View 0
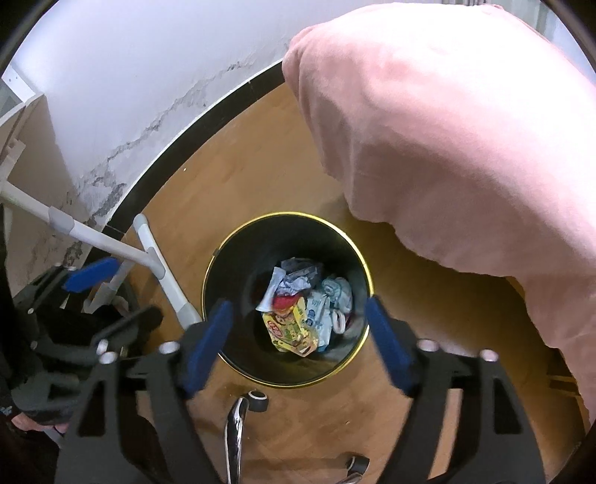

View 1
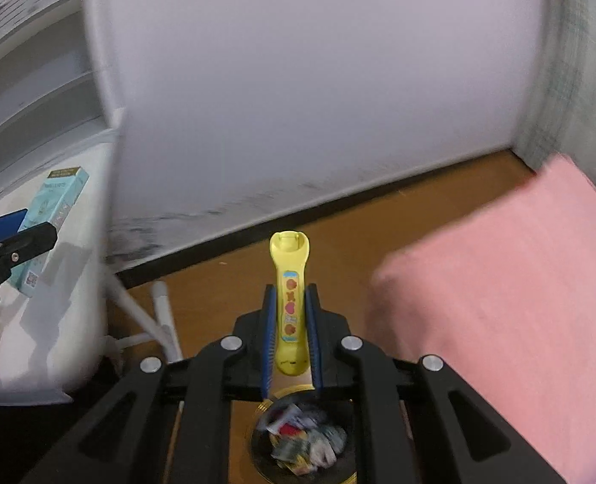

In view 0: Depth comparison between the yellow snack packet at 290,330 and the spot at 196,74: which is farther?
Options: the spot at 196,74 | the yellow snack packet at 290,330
the spot at 196,74
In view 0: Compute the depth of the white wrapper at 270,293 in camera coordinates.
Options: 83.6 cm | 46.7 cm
46.7 cm
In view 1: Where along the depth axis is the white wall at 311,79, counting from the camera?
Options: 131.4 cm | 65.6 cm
65.6 cm
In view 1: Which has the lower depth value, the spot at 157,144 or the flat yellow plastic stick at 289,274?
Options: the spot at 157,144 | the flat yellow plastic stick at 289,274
the flat yellow plastic stick at 289,274
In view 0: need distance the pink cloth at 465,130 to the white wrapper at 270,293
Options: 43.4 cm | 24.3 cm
43.4 cm
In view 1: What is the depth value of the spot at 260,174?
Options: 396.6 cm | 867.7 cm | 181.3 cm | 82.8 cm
82.8 cm
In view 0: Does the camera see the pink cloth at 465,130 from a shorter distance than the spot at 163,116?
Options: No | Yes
Yes
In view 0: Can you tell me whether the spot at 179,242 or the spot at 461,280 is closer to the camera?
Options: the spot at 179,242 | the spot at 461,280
the spot at 461,280
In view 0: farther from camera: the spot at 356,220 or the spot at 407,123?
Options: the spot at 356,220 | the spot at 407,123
the spot at 356,220
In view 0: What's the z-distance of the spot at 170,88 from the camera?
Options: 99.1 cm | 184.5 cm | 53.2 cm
53.2 cm
